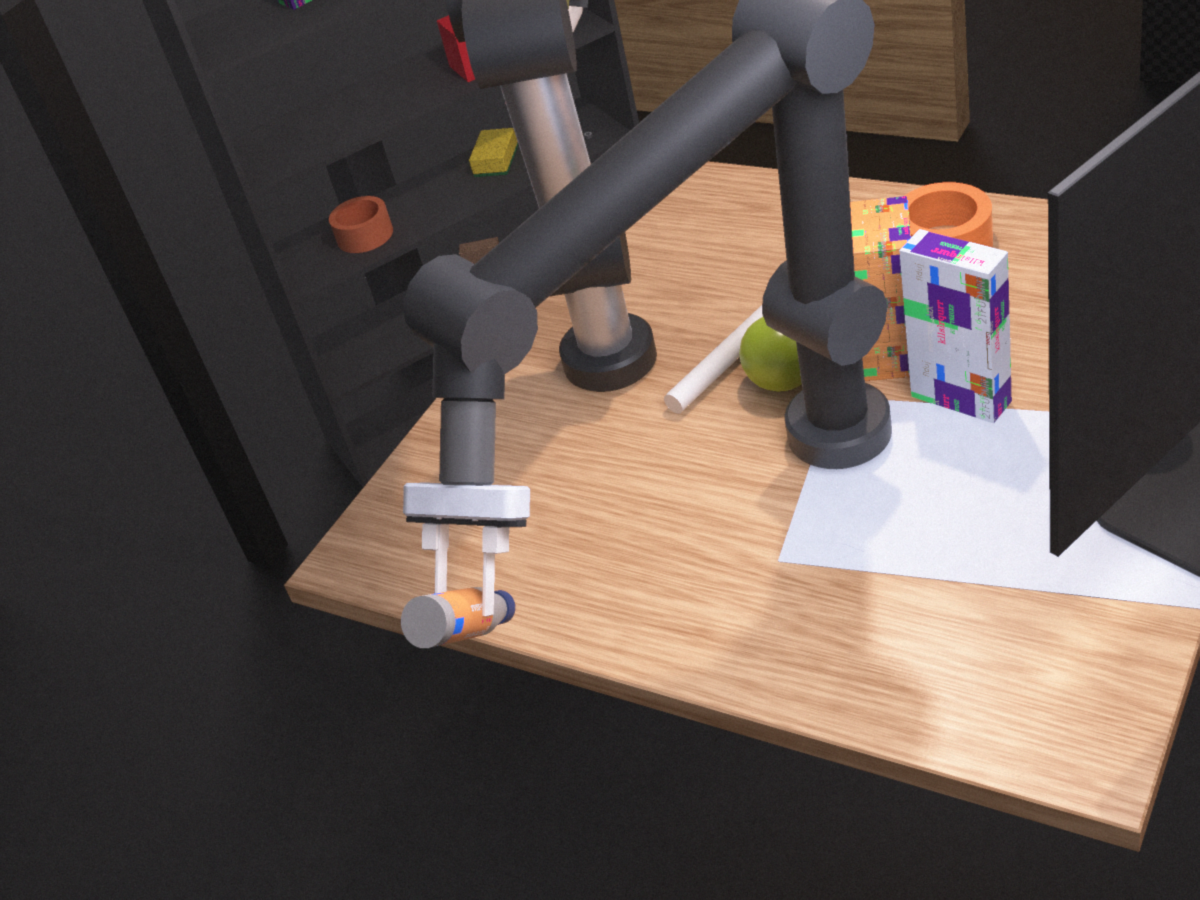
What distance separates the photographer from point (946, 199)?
1776mm

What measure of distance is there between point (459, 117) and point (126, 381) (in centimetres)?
108.3

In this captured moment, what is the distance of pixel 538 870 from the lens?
2195 millimetres

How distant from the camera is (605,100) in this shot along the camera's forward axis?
110.63 inches

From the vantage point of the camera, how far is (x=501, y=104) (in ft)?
12.587

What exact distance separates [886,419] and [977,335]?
121 mm

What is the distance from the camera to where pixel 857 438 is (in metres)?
1.514

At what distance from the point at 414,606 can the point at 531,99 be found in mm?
475

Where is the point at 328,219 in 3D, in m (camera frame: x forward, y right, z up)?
(2.753, -0.477, 0.405)

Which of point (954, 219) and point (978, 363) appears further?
point (954, 219)

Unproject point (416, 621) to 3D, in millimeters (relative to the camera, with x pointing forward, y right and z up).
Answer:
(1269, -148, -139)

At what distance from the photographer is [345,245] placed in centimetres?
265.2

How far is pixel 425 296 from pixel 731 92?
11.88 inches

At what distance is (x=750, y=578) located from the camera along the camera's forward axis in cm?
145.5

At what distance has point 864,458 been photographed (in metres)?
1.528

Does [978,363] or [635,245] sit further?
[635,245]

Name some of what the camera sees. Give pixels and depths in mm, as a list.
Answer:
- bottle [453, 616]: 1269 mm

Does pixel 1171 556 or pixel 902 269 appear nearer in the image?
pixel 1171 556
